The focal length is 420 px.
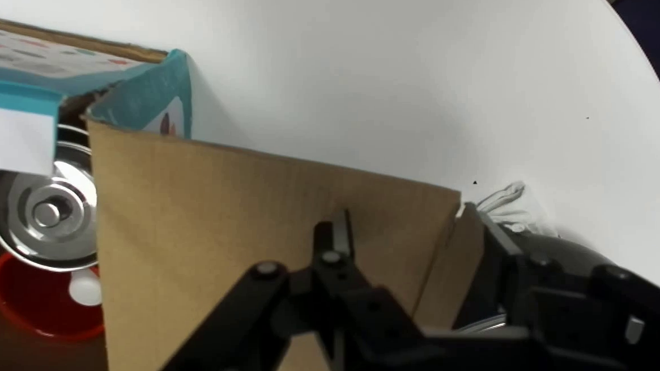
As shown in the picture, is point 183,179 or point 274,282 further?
point 183,179

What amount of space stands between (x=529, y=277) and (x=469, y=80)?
258mm

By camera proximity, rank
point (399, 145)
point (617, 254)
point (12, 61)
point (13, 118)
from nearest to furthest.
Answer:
1. point (13, 118)
2. point (12, 61)
3. point (399, 145)
4. point (617, 254)

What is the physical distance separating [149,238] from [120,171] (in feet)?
0.106

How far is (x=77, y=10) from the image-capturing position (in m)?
0.306

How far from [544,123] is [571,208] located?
9.5cm

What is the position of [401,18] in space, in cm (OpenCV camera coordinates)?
(5.5, -12.8, 31.9)

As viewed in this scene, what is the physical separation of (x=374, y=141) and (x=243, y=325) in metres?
0.284

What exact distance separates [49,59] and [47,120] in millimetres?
86

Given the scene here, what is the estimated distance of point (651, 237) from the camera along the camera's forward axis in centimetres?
41.6

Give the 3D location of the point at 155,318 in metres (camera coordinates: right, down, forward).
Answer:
(-0.085, 0.065, 0.203)

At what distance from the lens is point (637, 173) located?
1.266ft

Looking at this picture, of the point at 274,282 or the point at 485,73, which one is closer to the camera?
the point at 274,282

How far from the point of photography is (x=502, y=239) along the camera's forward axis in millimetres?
143

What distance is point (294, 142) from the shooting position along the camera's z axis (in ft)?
1.185

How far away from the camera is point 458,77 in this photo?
34.2 cm

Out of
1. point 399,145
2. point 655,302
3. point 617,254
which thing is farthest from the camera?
point 617,254

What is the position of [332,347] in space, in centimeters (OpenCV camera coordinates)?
(0.1, 4.4, 11.3)

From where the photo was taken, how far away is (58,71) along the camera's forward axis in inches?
8.11

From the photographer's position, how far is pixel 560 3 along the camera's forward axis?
1.059 ft

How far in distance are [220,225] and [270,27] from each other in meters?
0.197

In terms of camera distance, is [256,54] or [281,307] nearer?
[281,307]

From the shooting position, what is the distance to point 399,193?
0.534ft
